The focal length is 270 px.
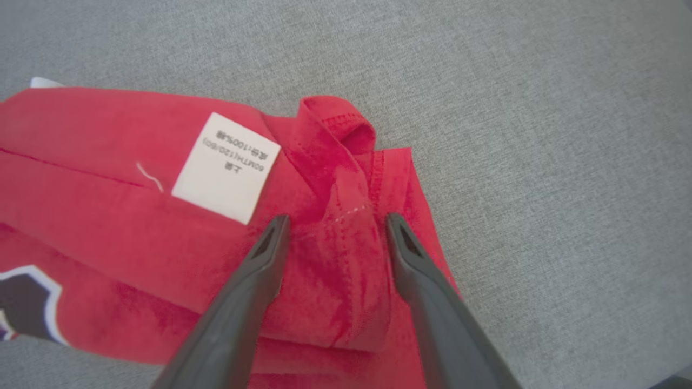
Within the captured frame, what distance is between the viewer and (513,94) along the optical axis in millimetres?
137

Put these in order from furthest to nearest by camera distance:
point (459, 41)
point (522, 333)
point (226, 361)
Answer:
point (459, 41) → point (522, 333) → point (226, 361)

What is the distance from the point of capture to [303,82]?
143mm

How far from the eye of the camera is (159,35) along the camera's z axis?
15.8cm

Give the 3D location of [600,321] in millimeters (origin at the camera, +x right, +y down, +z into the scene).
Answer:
(121, 51, 122)

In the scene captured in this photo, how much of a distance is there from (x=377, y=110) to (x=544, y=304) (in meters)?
0.126

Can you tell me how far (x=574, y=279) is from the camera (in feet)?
0.406

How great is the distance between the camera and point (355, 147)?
12.5cm

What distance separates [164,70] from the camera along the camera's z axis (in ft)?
0.495

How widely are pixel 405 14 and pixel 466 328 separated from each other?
0.167 meters

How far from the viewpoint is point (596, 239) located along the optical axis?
0.411 feet

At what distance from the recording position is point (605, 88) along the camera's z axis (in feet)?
0.449

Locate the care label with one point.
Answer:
(226, 167)

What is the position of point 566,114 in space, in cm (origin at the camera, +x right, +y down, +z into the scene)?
(11.4, -5.3, 13.4)

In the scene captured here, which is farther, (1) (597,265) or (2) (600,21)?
(2) (600,21)

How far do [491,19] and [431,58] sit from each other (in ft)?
0.150

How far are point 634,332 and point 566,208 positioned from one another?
2.69 inches

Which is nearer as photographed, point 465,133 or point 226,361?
point 226,361
